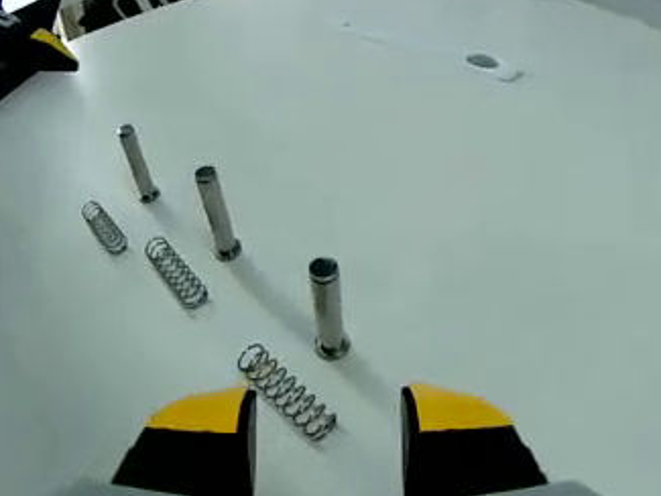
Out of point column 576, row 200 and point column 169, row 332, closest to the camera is point column 169, row 332.
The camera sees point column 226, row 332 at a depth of twenty-one centimetres.
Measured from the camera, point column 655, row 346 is eighteen centimetres away.
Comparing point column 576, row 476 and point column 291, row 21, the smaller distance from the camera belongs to point column 576, row 476.
